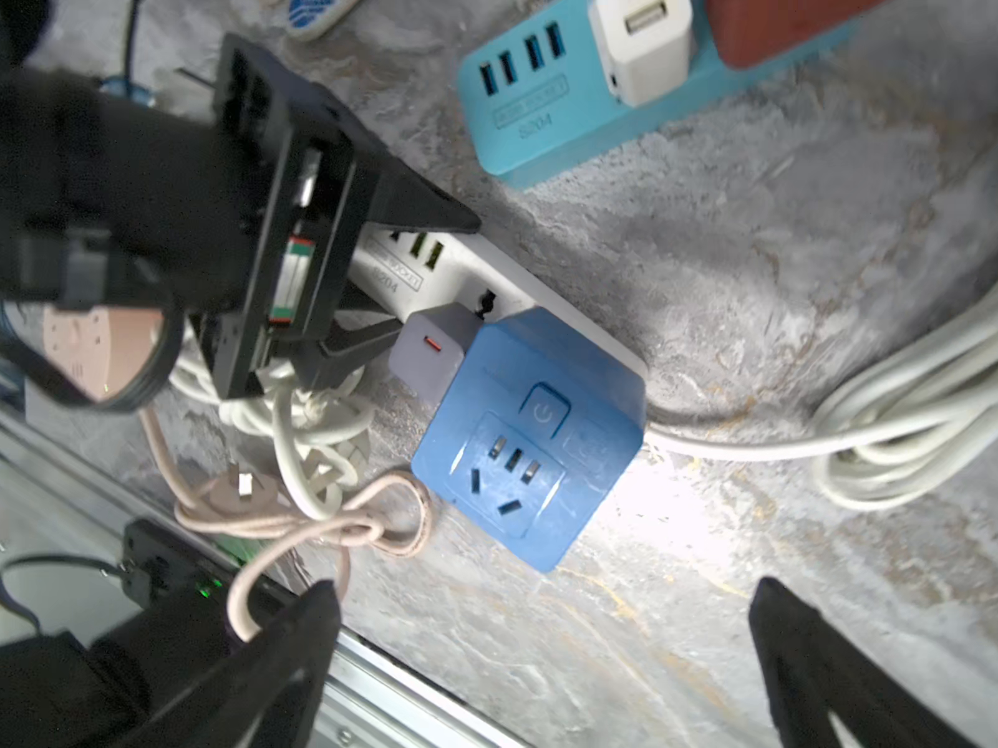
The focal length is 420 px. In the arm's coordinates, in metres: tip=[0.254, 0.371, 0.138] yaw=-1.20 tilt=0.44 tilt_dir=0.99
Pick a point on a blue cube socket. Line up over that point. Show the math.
Blue cube socket: at (532, 440)
Spot straight below the gripper: (588, 522)
Error right in the picture ≈ -0.017 m
Error up in the picture ≈ 0.025 m
Picture right, in the arm's axes = (cos(yaw), sin(yaw)) = (cos(-1.20), sin(-1.20)) = (0.362, -0.932)
Picture up, in the arm's axes = (-sin(yaw), cos(yaw)) = (0.932, 0.362)
Move = error right · picture right + error up · picture up = -0.017 · (0.362, -0.932) + 0.025 · (0.932, 0.362) = (0.017, 0.025) m
New position = tip + move = (0.254, 0.371) + (0.017, 0.025) = (0.271, 0.396) m
Distance to move = √(0.017² + 0.025²) = 0.030 m
Lined up before the move (within 0.02 m)? 0.030 ≥ 0.02, so no
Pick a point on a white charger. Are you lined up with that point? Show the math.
White charger: at (640, 29)
Spot straight below the gripper: (588, 522)
Error right in the picture ≈ 0.012 m
Error up in the picture ≈ 0.141 m
Picture right, in the arm's axes = (cos(yaw), sin(yaw)) = (cos(-1.20), sin(-1.20)) = (0.362, -0.932)
Picture up, in the arm's axes = (-sin(yaw), cos(yaw)) = (0.932, 0.362)
Move = error right · picture right + error up · picture up = 0.012 · (0.362, -0.932) + 0.141 · (0.932, 0.362) = (0.136, 0.040) m
New position = tip + move = (0.254, 0.371) + (0.136, 0.040) = (0.390, 0.411) m
Distance to move = √(0.136² + 0.040²) = 0.142 m
Lined up (within 0.02 m)? 0.142 ≥ 0.02, so no
